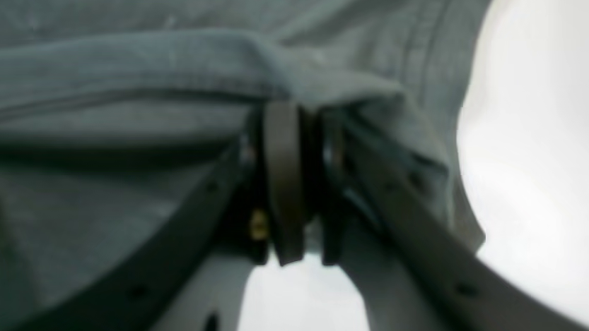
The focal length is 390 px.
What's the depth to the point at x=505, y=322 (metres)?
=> I'd say 0.051 metres.
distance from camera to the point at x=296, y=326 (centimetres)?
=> Looks like 19.1 centimetres.
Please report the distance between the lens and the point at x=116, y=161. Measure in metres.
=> Roughly 0.168 metres from the viewpoint.
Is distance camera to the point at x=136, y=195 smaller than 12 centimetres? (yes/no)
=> no
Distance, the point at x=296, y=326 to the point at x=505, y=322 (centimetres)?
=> Close to 15.4 centimetres.
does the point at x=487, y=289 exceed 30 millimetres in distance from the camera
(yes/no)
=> yes
